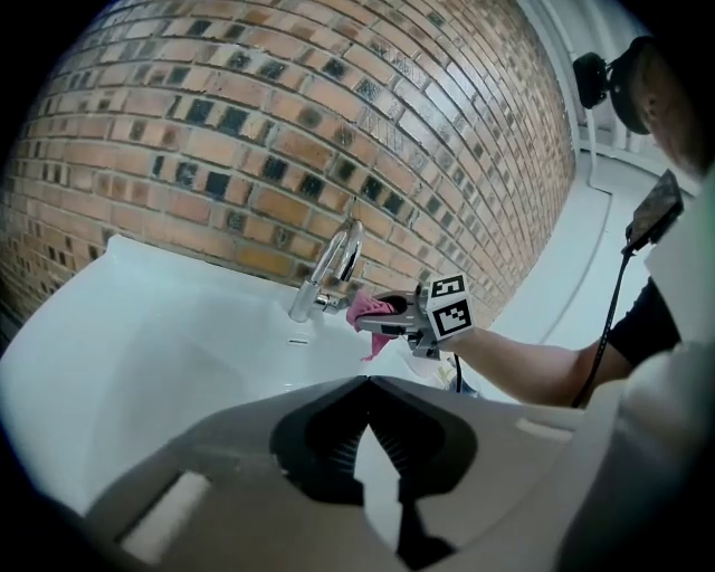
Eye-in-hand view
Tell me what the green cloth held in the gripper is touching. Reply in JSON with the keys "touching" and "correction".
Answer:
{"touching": "the faucet", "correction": "the cloth is pink, not green"}
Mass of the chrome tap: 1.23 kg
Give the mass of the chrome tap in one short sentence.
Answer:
The chrome tap has a mass of 1.23 kg.
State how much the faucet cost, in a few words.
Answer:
Can't tell from the photo.
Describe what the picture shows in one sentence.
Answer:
A person uses a hand-held gripper with black-and-white markers to hold a pink cloth against a chrome faucet on a white sink, in front of a brick wall.
From where this photo was taken, how far away is the faucet at <305, 298>?
Answer:
35.7 centimeters
